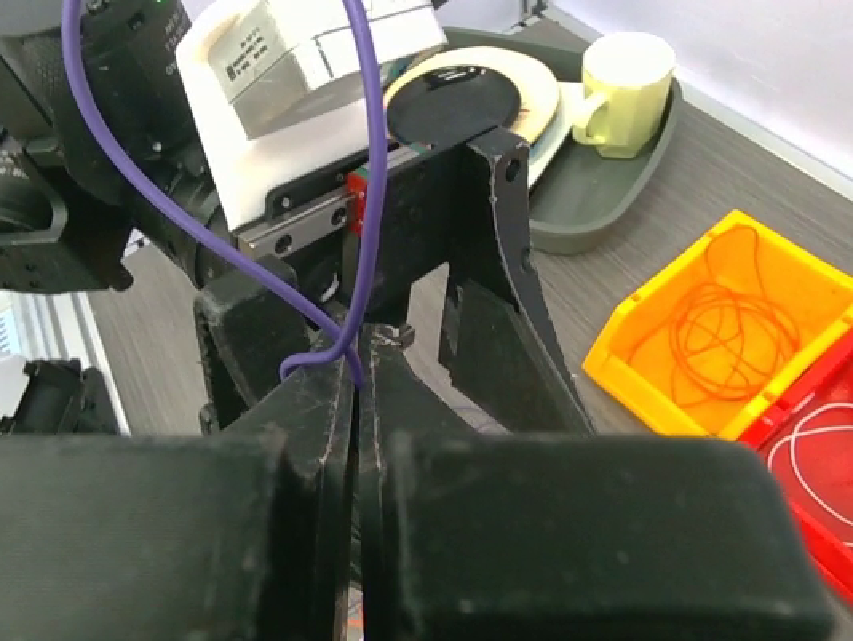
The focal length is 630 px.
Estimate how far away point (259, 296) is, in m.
0.14
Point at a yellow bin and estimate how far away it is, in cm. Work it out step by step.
Pixel: (698, 350)
Opposite edges: (634, 413), (802, 251)
Size in pixels = sqrt((802 - 634)^2 + (413 - 251)^2) = 233 px
Actual size ≈ 18.2 cm
Depth = focal length * actual size / size in pixels = 630 * 18.2 / 233 = 49.2 cm
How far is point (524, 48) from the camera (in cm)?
73.4
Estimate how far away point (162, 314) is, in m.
0.70
